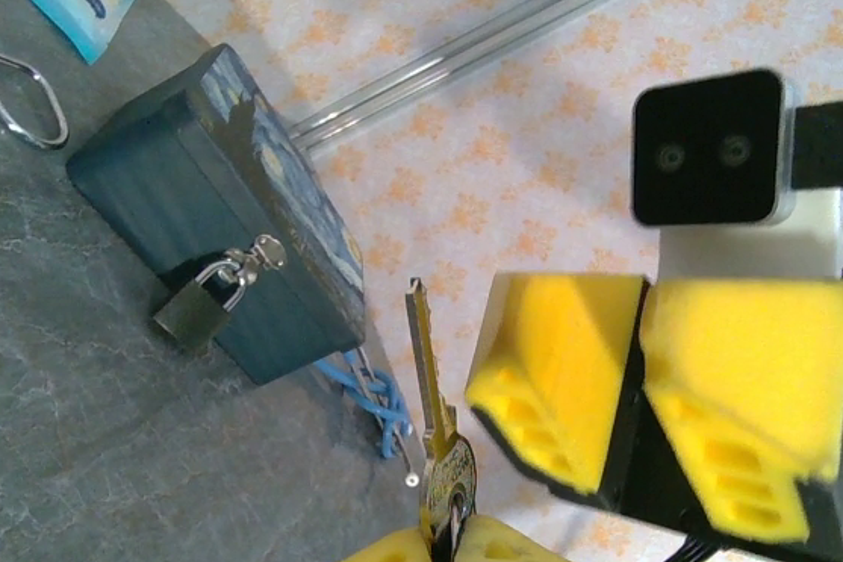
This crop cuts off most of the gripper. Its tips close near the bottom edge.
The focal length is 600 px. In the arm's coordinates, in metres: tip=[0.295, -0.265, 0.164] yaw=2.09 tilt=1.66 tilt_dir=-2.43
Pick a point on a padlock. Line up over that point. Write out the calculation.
Padlock: at (191, 317)
Going straight down, the gripper lands at: (452, 558)
Error right in the picture ≈ -0.054 m
Error up in the picture ≈ 0.216 m
Picture right, in the arm's axes = (cos(yaw), sin(yaw)) = (cos(2.09), sin(2.09)) = (-0.496, 0.868)
Picture up, in the arm's axes = (-sin(yaw), cos(yaw)) = (-0.868, -0.496)
Move = error right * picture right + error up * picture up = -0.054 * (-0.496, 0.868) + 0.216 * (-0.868, -0.496) = (-0.161, -0.154) m
New position = tip + move = (0.295, -0.265) + (-0.161, -0.154) = (0.134, -0.419) m
Distance to move = sqrt((-0.161)^2 + (-0.154)^2) = 0.223 m
Lined up before the move (within 0.02 m)? 0.223 >= 0.02, so no
